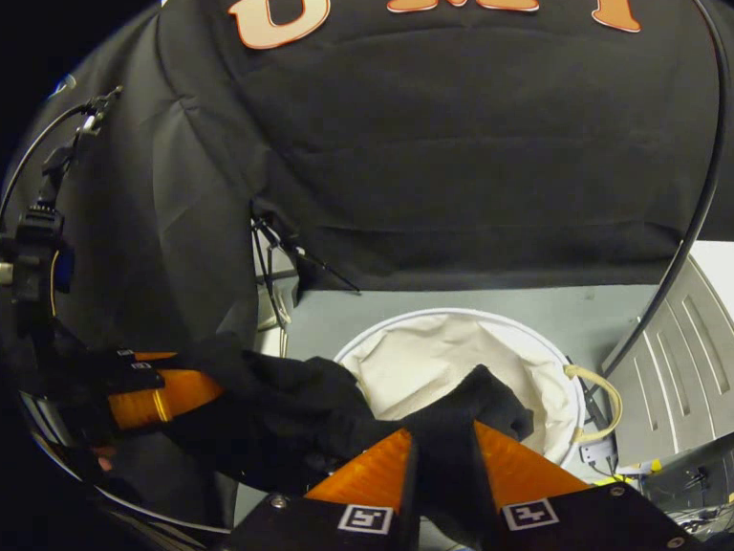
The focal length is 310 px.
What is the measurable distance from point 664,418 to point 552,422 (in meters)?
0.308

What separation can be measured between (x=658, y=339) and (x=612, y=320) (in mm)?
453

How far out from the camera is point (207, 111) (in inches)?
27.35

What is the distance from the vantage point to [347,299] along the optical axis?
3.787 ft

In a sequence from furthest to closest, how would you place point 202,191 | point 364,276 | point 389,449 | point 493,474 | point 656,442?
point 364,276 > point 202,191 > point 656,442 > point 389,449 > point 493,474

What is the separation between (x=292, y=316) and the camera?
1170 millimetres

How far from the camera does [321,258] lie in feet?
3.438

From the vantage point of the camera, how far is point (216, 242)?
848 millimetres

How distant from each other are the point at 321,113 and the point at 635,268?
116.0cm

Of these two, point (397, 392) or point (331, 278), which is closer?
point (397, 392)

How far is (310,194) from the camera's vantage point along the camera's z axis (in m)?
0.898

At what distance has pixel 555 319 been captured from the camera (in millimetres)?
822

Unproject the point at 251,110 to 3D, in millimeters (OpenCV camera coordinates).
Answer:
(-366, -535, 729)

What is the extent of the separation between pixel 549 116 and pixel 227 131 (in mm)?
879

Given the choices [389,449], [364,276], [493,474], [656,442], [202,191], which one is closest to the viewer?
[493,474]

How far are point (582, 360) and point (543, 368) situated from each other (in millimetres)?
496

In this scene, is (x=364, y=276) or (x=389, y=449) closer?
(x=389, y=449)

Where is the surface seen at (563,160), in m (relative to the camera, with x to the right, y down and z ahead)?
(0.488, -0.352, 0.622)

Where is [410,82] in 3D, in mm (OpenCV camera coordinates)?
(74, -533, 605)

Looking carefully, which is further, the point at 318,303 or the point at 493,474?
the point at 318,303

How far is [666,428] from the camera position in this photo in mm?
289

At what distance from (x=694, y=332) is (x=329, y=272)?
1046 mm

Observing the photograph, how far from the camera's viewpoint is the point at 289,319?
116.4 centimetres
